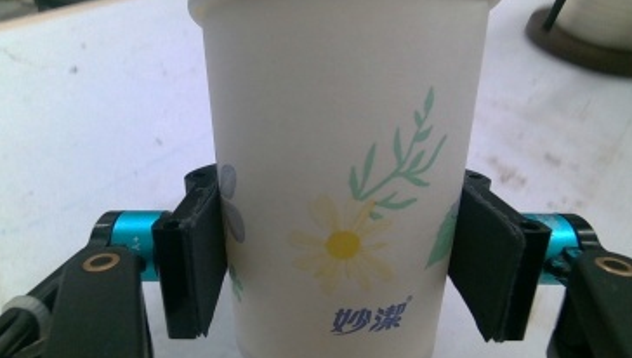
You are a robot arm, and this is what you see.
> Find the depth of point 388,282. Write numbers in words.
Eight centimetres
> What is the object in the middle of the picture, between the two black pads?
It is a white paper cup with a printed flower design.
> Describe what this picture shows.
A black gripper with teal parts holds a white floral paper cup between its two pads over a pale, marked tabletop.
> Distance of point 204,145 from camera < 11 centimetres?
Nope
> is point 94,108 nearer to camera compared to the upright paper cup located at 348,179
Nope
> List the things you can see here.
Paper cup, black and teal gripper, white tabletop, partly visible round dark base holding something pale
